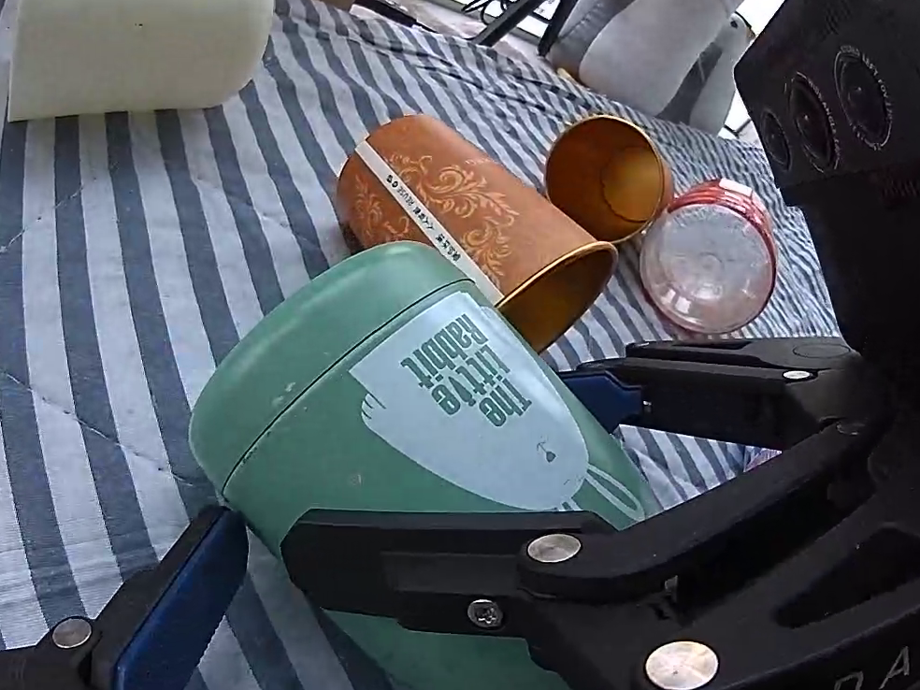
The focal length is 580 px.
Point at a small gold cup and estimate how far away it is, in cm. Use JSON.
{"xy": [607, 173], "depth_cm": 33.1}
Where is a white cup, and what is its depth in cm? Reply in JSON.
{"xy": [135, 23], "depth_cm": 14.7}
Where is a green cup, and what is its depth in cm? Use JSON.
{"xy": [405, 458], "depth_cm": 9.9}
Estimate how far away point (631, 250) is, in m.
0.362
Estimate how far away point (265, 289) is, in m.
0.182
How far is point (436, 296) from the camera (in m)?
0.112
